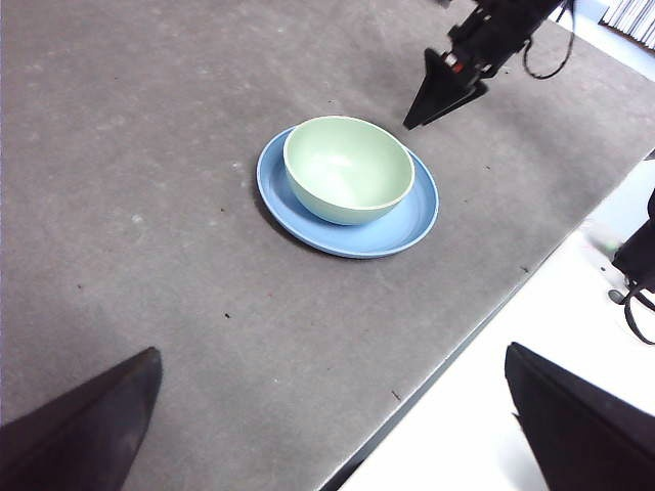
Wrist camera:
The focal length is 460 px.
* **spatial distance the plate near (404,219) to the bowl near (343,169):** 9.7 centimeters
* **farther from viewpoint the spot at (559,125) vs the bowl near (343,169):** the spot at (559,125)
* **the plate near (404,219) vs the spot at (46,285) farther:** the plate near (404,219)
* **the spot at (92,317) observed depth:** 37.7 centimeters
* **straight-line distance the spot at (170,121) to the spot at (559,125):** 55.5 centimeters
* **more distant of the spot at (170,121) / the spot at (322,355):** the spot at (170,121)
